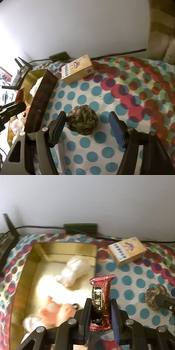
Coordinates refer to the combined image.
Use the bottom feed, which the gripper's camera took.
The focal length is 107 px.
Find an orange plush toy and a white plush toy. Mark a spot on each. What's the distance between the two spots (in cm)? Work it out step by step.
Orange plush toy: at (54, 310), depth: about 15.7 cm
White plush toy: at (73, 273), depth: about 19.8 cm
Gap across the image: about 6.7 cm
Depth gap = 19.8 - 15.7 = 4.1 cm
Total distance = sqrt(gap across the image^2 + depth gap^2) = sqrt(6.7^2 + 4.1^2) = 7.9 cm
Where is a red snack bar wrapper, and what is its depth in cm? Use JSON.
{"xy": [101, 291], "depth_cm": 11.2}
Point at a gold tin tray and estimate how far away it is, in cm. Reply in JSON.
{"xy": [36, 260], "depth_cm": 23.3}
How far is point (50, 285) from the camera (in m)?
0.221
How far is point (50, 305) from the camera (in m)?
0.160
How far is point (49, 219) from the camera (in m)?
0.252
